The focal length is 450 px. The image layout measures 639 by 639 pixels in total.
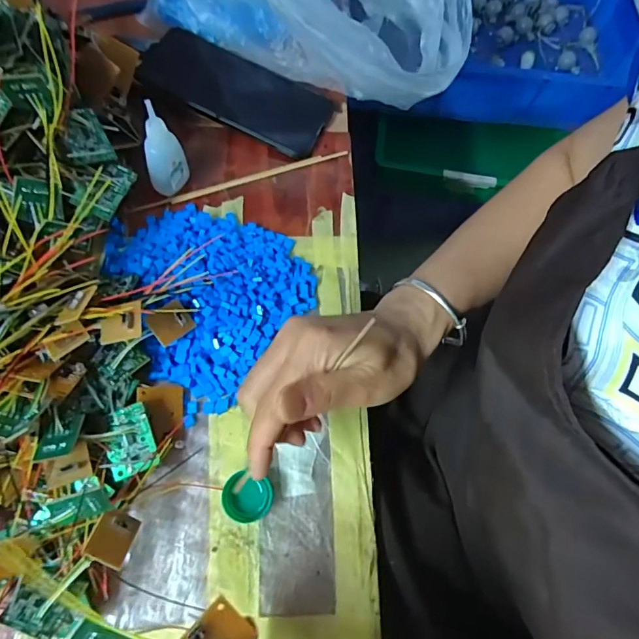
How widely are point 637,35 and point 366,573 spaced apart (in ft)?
3.695

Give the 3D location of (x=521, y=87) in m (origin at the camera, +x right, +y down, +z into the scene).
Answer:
(0.366, -0.420, 0.819)

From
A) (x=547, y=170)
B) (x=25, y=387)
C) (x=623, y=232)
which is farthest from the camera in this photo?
(x=547, y=170)

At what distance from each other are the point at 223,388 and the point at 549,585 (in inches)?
8.82

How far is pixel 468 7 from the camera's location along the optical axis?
1.439ft

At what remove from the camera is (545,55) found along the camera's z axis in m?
0.987

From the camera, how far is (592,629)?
0.182 meters

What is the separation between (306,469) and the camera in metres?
0.313

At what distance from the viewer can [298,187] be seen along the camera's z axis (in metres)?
0.410

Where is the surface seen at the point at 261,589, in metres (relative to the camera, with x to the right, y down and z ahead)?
(-0.037, 0.170, 0.284)

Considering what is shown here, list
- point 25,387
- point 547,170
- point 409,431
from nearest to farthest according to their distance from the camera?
point 25,387, point 547,170, point 409,431

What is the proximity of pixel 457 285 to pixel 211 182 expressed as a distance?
0.798 feet

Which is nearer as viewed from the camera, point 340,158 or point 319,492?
point 319,492

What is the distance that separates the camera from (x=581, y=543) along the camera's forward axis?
0.189 meters

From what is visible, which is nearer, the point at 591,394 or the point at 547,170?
the point at 591,394

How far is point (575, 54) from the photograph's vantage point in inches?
38.35

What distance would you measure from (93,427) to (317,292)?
0.186 metres

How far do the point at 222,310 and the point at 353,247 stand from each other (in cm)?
12.5

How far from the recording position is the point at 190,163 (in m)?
0.407

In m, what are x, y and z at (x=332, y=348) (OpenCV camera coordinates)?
(0.007, 0.015, 0.234)

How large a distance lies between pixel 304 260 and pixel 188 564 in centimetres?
23.4

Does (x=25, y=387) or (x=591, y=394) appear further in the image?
(x=25, y=387)

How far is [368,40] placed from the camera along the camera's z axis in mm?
368
